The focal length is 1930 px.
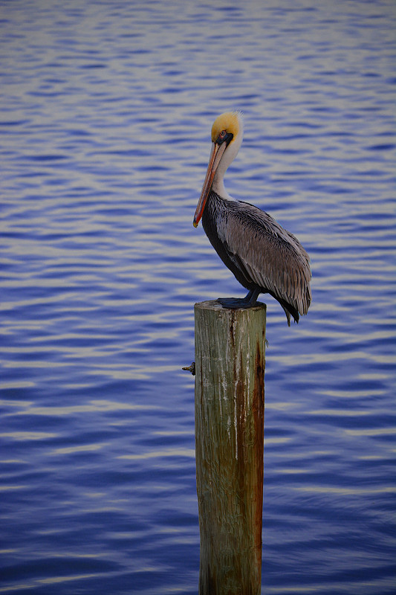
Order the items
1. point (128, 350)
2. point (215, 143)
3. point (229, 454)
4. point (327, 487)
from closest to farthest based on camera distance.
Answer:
point (229, 454) < point (215, 143) < point (327, 487) < point (128, 350)

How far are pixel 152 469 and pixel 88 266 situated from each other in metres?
8.54

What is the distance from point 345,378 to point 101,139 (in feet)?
62.1

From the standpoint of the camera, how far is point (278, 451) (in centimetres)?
1266

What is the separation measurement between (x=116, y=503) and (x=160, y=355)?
4213mm

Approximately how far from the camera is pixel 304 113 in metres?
35.8

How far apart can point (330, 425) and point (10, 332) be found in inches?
172

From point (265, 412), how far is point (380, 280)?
601 cm

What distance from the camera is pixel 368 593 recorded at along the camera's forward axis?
9969 mm

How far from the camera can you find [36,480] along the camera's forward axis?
12.0 meters

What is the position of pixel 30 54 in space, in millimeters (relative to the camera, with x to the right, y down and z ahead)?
(-3990, -5765, 45906)

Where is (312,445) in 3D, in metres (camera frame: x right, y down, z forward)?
(0.76, 0.98, 12.87)

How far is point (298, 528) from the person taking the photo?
11.1 meters

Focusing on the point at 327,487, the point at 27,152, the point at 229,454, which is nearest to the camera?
the point at 229,454

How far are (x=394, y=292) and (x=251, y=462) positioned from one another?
10932 mm

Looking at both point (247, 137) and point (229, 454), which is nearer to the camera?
point (229, 454)

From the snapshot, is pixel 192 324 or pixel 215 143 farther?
pixel 192 324

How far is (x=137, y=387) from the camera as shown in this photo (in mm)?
14516

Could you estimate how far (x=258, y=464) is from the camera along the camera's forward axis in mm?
8219

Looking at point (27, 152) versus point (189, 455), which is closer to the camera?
point (189, 455)

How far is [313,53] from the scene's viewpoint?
45500 millimetres

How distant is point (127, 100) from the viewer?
39281 mm

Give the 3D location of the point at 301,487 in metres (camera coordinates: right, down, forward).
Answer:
(0.64, 1.17, 11.90)
